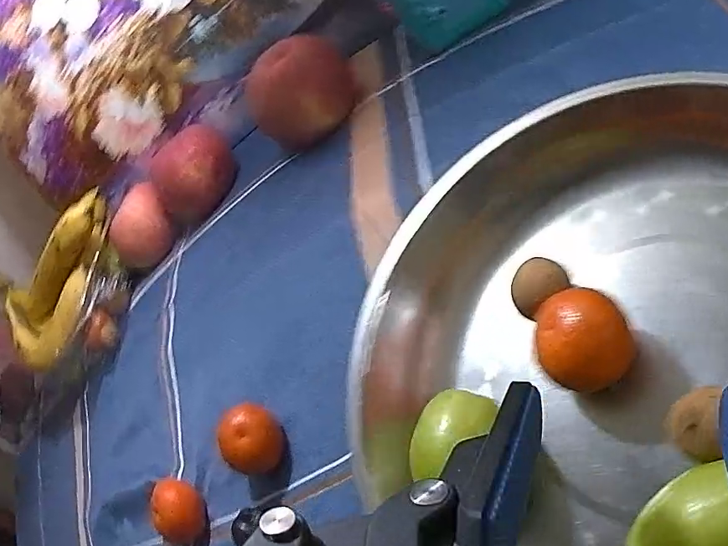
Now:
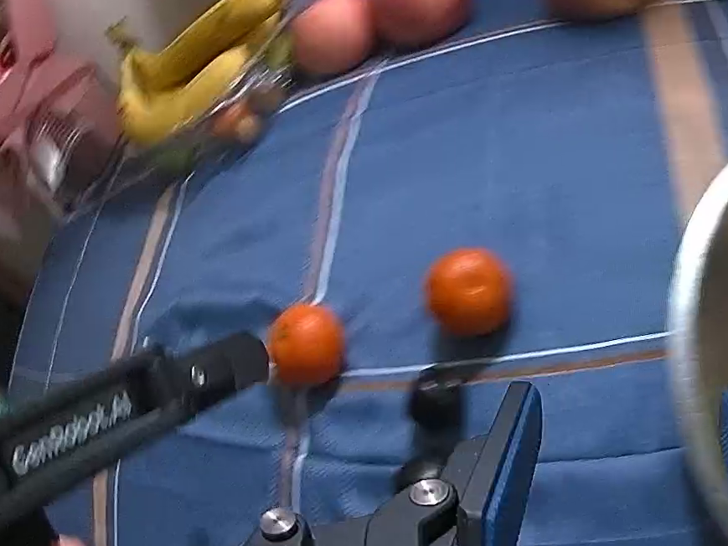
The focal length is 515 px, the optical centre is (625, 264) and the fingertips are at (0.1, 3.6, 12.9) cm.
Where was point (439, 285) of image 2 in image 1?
[223, 442]
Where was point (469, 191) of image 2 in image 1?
[246, 346]
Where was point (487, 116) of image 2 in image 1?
[246, 273]
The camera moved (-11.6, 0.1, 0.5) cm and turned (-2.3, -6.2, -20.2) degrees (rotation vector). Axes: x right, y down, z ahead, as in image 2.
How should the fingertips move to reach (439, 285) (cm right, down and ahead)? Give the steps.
In image 1: (223, 442)
Lens distortion: too large to triangulate
Estimated depth ≈ 20.0 cm
Right of the camera ≈ -7.6 cm
Down from the camera ≈ 0.9 cm
From the fingertips = (right, down, depth) − fingertips = (-7.6, 0.9, 20.0) − (0.1, 3.6, 12.9) = (-7.7, -2.7, 7.1) cm
If I closed now, would that point be between the fingertips? no
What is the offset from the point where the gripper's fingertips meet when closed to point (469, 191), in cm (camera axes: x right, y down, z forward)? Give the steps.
In image 1: (246, 346)
Lens distortion: too large to triangulate
Estimated depth ≈ 25.4 cm
Right of the camera ≈ -8.0 cm
Down from the camera ≈ -3.7 cm
From the fingertips = (right, down, depth) − fingertips = (-8.0, -3.7, 25.4) − (0.1, 3.6, 12.9) = (-8.1, -7.3, 12.5) cm
If I closed now, would that point be between the fingertips? no
